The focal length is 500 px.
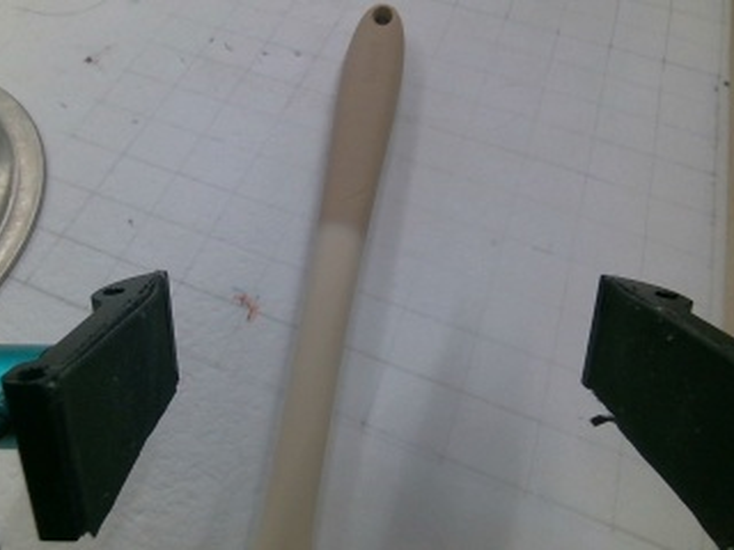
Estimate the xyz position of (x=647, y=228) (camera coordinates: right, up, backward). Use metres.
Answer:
(0.101, 0.017, -0.186)

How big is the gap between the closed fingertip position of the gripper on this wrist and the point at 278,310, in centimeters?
5.4

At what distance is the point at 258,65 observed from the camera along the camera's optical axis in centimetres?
20.9

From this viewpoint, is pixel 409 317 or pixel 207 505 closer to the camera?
pixel 207 505

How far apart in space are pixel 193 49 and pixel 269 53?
33mm

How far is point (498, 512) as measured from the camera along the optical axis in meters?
0.138

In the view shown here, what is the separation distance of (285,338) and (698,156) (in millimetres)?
176

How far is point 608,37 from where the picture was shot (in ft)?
0.768

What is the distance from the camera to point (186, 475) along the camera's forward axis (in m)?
0.134

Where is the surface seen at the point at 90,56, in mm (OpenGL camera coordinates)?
(-119, 95, -205)

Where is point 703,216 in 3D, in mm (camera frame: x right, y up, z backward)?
(122, 21, -191)

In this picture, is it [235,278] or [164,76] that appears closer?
[235,278]

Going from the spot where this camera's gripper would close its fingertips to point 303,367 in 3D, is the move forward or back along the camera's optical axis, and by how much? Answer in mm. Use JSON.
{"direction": "forward", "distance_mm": 36}

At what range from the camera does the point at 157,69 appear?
0.670ft

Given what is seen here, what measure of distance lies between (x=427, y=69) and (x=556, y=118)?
57 mm

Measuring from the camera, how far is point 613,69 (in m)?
0.224

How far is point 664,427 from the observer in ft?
0.265

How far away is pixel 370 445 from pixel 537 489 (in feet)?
0.157

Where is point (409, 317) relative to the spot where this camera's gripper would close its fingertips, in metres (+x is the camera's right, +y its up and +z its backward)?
(0.012, -0.006, -0.048)

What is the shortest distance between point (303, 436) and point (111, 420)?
0.254 ft

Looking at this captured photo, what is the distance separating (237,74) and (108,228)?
0.282ft

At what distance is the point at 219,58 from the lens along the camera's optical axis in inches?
8.25

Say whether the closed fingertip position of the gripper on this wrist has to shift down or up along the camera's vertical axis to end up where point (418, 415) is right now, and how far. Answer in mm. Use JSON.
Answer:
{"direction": "down", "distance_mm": 34}

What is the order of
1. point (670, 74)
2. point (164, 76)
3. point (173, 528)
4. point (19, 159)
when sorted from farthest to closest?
point (670, 74)
point (164, 76)
point (19, 159)
point (173, 528)

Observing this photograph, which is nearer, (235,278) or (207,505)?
(207,505)

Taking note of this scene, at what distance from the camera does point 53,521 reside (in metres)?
0.060

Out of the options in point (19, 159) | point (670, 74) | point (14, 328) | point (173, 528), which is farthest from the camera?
point (670, 74)
